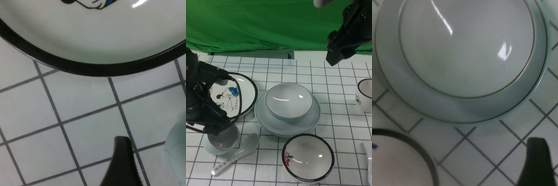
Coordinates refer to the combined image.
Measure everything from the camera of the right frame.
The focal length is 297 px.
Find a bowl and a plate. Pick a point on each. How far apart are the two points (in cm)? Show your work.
Bowl: pixel (466, 31), depth ≈ 31.5 cm
Plate: pixel (425, 104), depth ≈ 30.6 cm
Gap in the image plane ≈ 8.7 cm
Depth gap = 31.5 - 30.6 = 0.9 cm
Straight-line distance = sqrt(gap in the image plane^2 + depth gap^2) = sqrt(8.7^2 + 0.9^2) = 8.7 cm
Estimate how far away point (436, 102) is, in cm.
31.0
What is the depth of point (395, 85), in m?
0.303
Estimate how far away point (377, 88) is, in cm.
31.8
